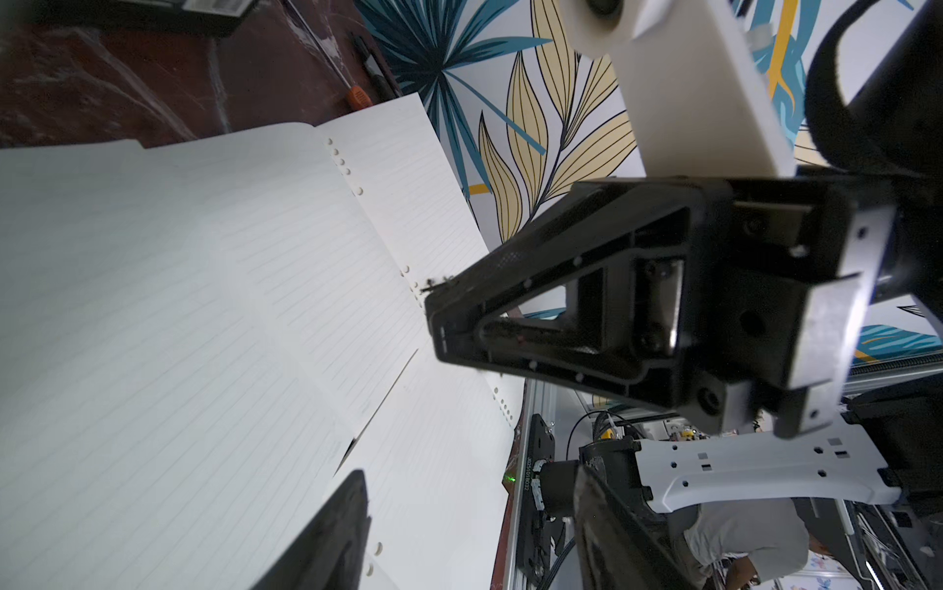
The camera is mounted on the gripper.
How far apart are the fingertips and the notebook at (214,337) in centimeters? 17.7 cm.
how far is the page at (175,439) off the gripper centerline, left or right in centimeters? 14.6 cm left.
How far must I push the gripper forward so the fingertips line up with the page at (175,439) in centimeters? 5.3 cm.
